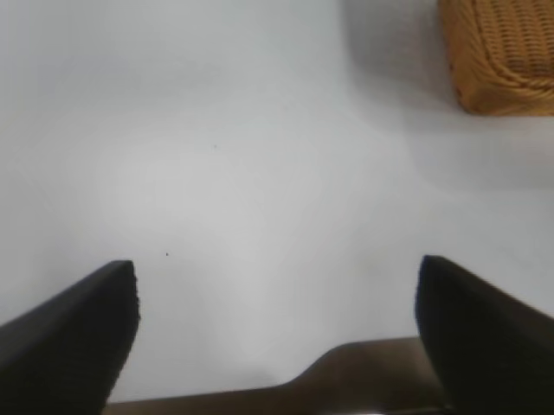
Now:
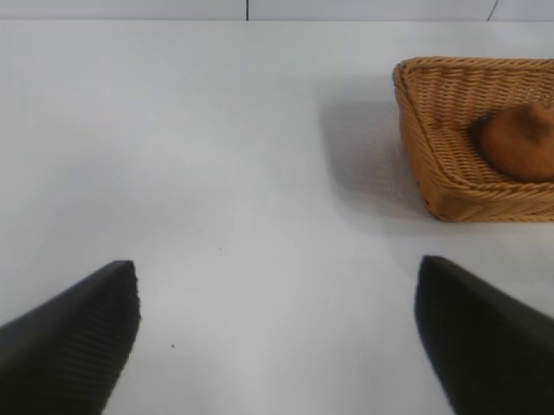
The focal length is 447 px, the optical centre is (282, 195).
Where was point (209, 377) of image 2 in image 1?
[206, 283]
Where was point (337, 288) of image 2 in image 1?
[346, 190]
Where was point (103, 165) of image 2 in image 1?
[72, 29]
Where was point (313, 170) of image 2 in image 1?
[327, 44]
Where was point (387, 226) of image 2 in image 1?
[408, 117]
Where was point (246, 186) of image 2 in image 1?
[245, 62]
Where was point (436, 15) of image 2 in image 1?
out of view
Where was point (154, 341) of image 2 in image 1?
[146, 245]
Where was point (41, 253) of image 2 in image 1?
[10, 140]
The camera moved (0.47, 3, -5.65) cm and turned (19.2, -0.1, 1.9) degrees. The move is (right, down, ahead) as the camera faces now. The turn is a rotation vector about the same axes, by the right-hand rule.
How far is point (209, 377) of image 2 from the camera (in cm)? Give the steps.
In image 1: (206, 283)
Lens distortion: small
With the camera's turn undone = (206, 283) rotated by (-19.2, 0.1, -1.9) degrees = (202, 460)
Shift in y = 460 − 377 = 83 px
Pixels from centre = 460 − 195 = 265 px
Depth = (focal length × move down − pixels from centre × move ahead) ÷ shift = (447 × 3 − 265 × (-5.65)) ÷ 83 = (1341 − (-1497.25)) ÷ 83 = 2838.25 ÷ 83 = 34.2 cm
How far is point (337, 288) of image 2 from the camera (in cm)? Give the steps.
In image 1: (346, 190)
Lens distortion: small
With the camera's turn undone = (346, 190) rotated by (-19.2, 0.1, -1.9) degrees = (353, 343)
Shift in y = 343 − 288 = 55 px
Pixels from centre = 343 − 195 = 148 px
Depth = (focal length × move down − pixels from centre × move ahead) ÷ shift = (447 × 3 − 148 × (-5.65)) ÷ 55 = (1341 − (-836.2)) ÷ 55 = 2177.2 ÷ 55 = 39.6 cm
